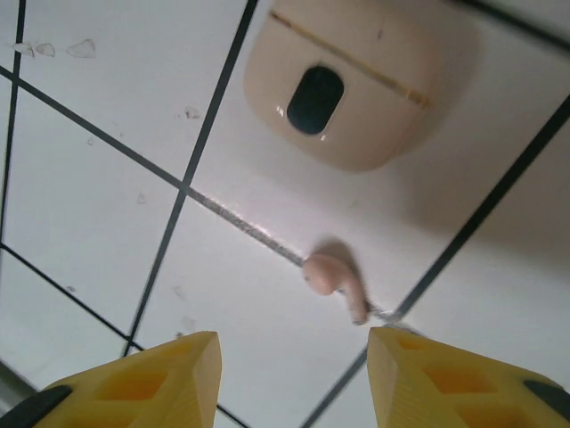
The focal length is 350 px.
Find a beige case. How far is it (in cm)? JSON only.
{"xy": [385, 62], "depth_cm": 8.9}
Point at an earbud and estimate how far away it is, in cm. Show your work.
Pixel: (327, 274)
Edge pixels: (308, 258), (366, 307)
Size in pixels = √((366 − 308)² + (307 − 258)²) = 76 px
Real size ≈ 2.9 cm
Distance from the camera = focal length × real size ÷ size in pixels = 350 × 2.9 ÷ 76 = 13.4 cm
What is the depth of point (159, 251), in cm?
16.5
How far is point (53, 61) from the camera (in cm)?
15.3
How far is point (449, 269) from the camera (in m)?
0.121
